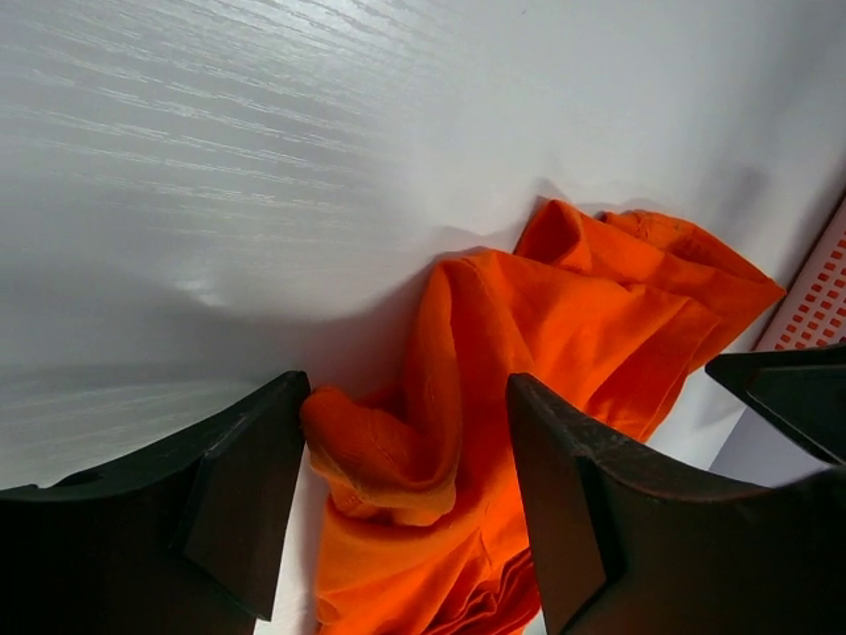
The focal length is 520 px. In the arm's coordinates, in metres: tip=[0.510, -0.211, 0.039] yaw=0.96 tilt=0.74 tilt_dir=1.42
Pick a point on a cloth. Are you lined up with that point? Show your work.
Cloth: at (610, 307)
Spot straight below the gripper: (406, 381)
Error right in the image ≈ 0.106 m
Error up in the image ≈ -0.017 m, after correcting for the viewing angle (in raw pixels, the point is above the landing spot)
Image right, in the arm's axes = (cos(yaw), sin(yaw)) = (cos(0.96), sin(0.96)) = (0.574, 0.819)
Image up, in the arm's axes = (-sin(yaw), cos(yaw)) = (-0.819, 0.574)
Move = error right * image right + error up * image up = 0.106 * (0.574, 0.819) + (-0.017) * (-0.819, 0.574) = (0.075, 0.077) m
New position = tip + move = (0.510, -0.211) + (0.075, 0.077) = (0.585, -0.134) m
Distance to move = sqrt(0.075^2 + 0.077^2) = 0.107 m
Lined up (within 0.02 m)? 0.107 >= 0.02, so no
